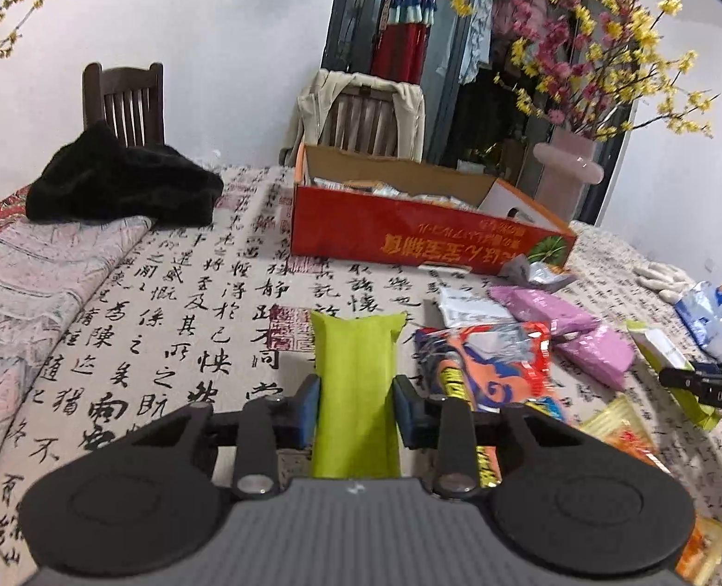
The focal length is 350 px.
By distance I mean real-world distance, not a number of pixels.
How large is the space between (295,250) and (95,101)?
698mm

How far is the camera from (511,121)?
337.3 centimetres

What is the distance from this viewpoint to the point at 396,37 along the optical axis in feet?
3.70

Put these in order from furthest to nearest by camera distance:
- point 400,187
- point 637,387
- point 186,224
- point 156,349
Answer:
point 400,187 > point 186,224 > point 637,387 > point 156,349

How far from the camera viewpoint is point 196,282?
261mm

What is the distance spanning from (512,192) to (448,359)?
38.9 centimetres

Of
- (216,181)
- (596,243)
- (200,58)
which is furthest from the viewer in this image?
(200,58)

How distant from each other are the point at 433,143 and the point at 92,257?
80.41 inches

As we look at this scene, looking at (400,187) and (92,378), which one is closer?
(92,378)

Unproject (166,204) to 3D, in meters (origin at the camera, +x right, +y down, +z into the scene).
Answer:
(-0.212, -0.098, 0.328)

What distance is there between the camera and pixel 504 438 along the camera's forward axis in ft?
0.27

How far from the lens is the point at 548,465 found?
5.7 cm

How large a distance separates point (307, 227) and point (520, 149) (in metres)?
3.98

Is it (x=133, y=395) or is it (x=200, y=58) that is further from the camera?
(x=200, y=58)

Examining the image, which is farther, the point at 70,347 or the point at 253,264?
the point at 253,264

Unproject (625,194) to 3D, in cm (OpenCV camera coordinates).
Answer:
(218.3, -81.7, 215.9)

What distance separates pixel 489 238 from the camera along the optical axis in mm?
336

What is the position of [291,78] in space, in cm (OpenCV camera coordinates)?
(-35.7, -112.0, 153.0)

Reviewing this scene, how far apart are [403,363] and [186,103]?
1.77 meters

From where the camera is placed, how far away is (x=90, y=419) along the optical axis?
5.40 inches

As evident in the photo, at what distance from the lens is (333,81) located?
112.2cm

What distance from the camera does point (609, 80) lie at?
42.1 cm

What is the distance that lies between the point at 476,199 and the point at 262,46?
5.017ft
